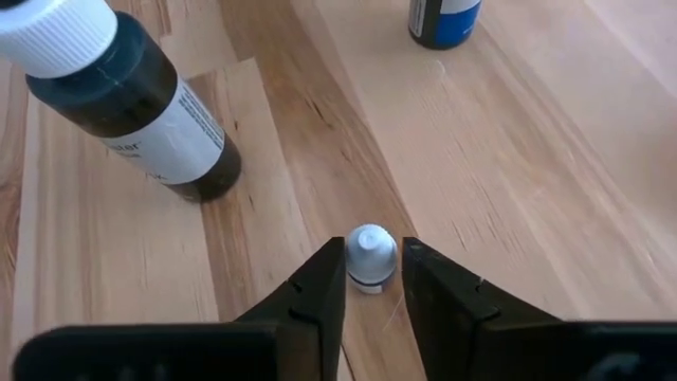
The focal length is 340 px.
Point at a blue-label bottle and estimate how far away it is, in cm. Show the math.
Pixel: (442, 19)
Edge pixels: (408, 24), (474, 24)
Apparent span = 474 - 408 = 66 px
Actual span ~ 3.3 cm
Depth = focal length * actual span / apparent span = 340 * 3.3 / 66 = 17.0 cm
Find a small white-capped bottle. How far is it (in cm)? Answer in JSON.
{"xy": [369, 257], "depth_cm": 10.3}
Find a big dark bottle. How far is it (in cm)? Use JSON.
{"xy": [126, 97], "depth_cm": 9.6}
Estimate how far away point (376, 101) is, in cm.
17.2
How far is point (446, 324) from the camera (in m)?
0.070
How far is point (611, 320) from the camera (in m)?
0.125
